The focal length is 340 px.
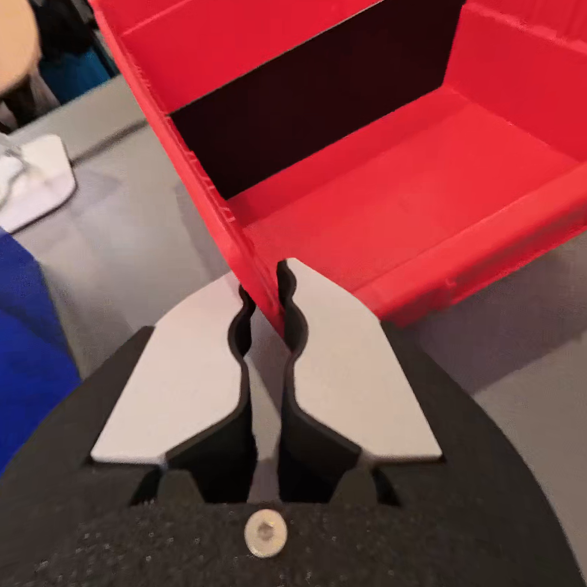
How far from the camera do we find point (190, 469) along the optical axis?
0.212 ft

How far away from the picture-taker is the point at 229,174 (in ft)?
0.756

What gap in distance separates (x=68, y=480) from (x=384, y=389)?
0.206ft

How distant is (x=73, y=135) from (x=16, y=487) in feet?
1.635

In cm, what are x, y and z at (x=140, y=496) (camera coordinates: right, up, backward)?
(-2.6, -3.4, -5.6)

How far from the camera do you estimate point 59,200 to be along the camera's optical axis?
0.345 meters

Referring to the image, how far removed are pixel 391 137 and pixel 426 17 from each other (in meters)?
0.067

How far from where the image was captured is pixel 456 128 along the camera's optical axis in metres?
0.237

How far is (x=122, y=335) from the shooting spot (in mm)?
244

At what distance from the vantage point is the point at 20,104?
1.507 metres

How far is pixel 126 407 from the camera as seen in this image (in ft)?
0.226

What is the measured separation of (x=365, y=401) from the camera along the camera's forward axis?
74mm

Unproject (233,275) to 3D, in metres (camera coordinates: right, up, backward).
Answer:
(-0.021, 0.006, -0.114)

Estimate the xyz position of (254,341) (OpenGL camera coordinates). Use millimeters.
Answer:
(-27, -31, -222)

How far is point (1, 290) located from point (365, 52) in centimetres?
26.1

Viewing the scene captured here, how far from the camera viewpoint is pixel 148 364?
0.261 feet

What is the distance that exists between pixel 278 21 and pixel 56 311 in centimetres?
30.4
